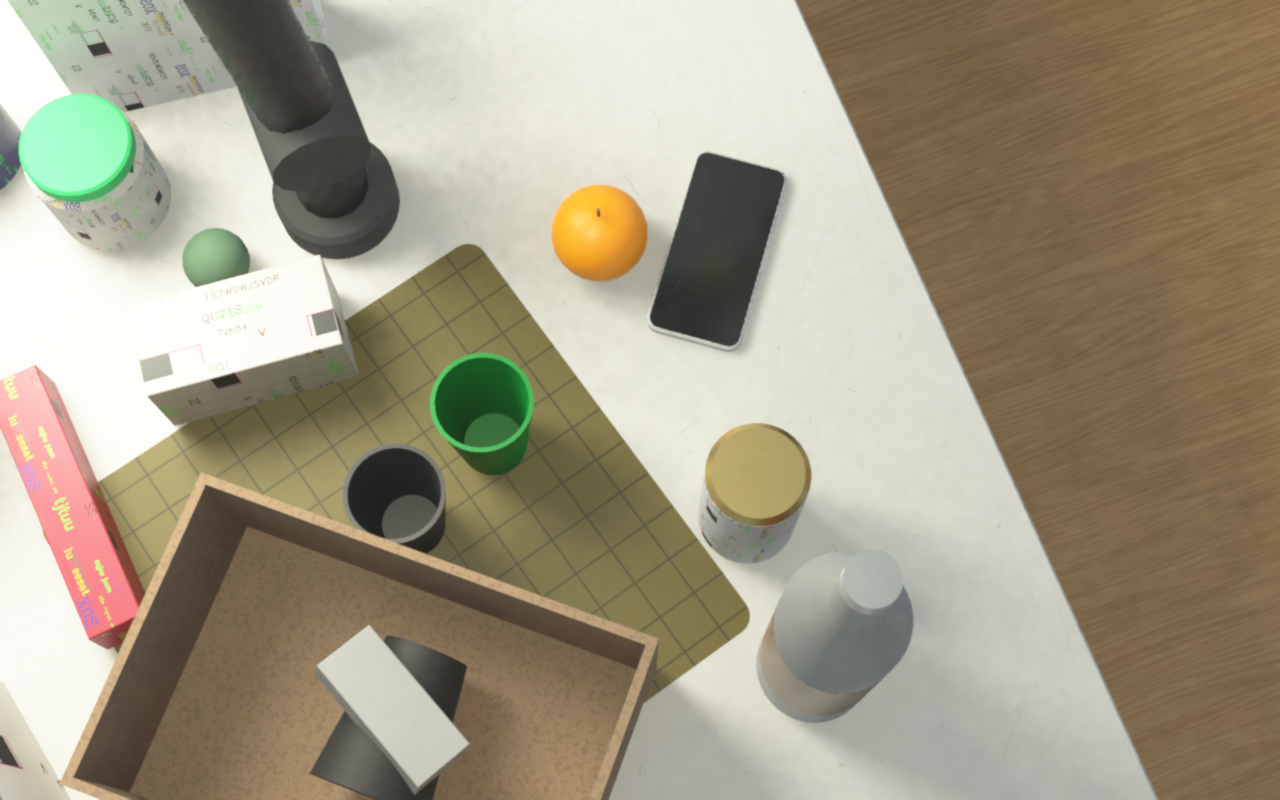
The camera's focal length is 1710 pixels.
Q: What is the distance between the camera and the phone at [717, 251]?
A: Close to 121.5 centimeters.
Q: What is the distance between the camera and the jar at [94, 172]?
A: Close to 113.5 centimeters.
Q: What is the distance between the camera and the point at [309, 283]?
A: Close to 114.0 centimeters.
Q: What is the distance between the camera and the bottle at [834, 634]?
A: Close to 91.5 centimeters.
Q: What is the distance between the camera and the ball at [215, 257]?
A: Close to 117.3 centimeters.
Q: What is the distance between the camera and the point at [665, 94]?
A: Close to 126.0 centimeters.
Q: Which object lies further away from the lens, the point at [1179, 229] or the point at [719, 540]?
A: The point at [1179, 229] is more distant.
